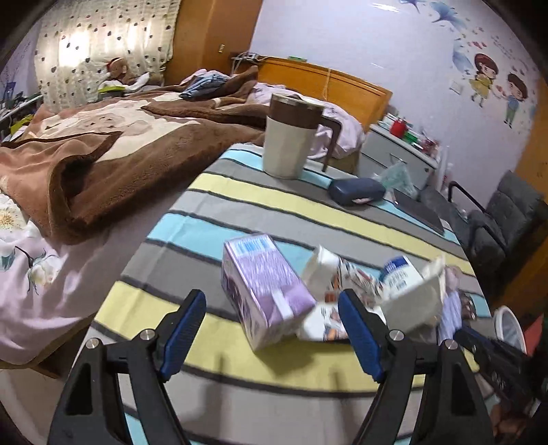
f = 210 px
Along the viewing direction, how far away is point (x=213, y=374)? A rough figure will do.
roughly 12 cm
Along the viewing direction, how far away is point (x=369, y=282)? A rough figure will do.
roughly 16 cm
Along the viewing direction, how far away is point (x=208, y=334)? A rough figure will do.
roughly 14 cm
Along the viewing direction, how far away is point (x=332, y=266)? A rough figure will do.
roughly 16 cm
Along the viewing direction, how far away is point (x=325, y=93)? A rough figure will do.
roughly 120 cm
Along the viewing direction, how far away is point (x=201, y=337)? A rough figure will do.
roughly 14 cm
